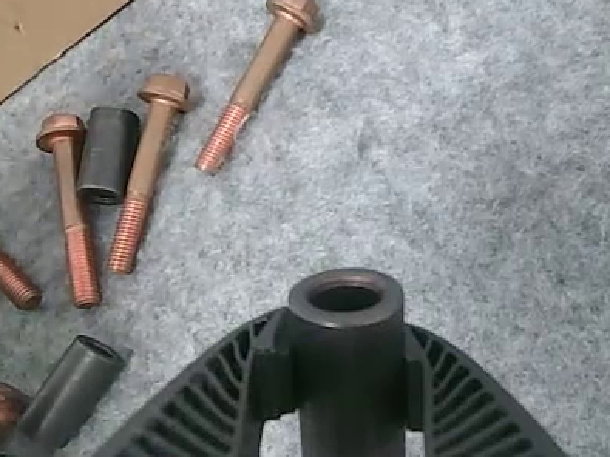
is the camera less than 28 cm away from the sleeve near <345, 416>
Yes.
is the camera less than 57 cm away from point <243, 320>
Yes.
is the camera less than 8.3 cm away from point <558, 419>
No.
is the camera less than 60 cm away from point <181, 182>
Yes.
